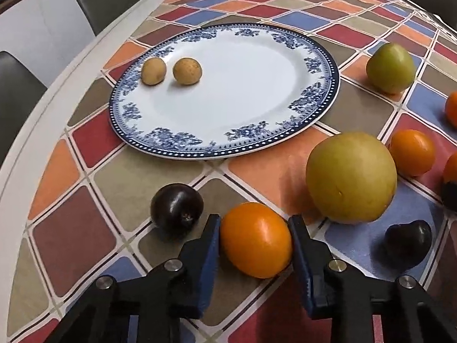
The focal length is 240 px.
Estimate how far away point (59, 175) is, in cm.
15.5
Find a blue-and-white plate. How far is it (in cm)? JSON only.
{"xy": [269, 80], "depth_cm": 20.6}
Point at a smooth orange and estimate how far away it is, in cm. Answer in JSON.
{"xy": [254, 236], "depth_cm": 9.7}
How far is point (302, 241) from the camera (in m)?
0.093
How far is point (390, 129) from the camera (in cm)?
16.9
